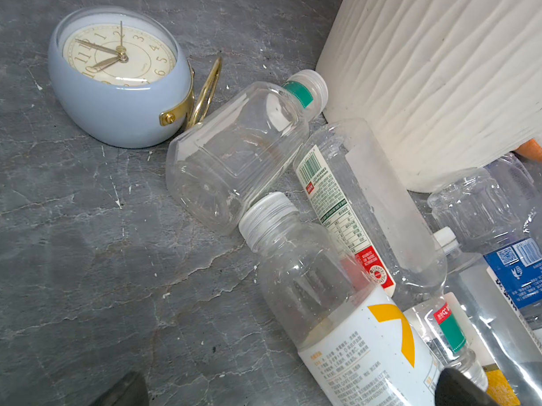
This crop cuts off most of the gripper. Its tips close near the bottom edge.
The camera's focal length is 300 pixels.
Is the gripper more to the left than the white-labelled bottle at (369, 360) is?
yes
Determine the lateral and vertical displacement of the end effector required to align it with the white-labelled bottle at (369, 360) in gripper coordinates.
4.2 cm right, 4.4 cm down.
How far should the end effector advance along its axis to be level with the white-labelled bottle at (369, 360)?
4.8 cm forward.
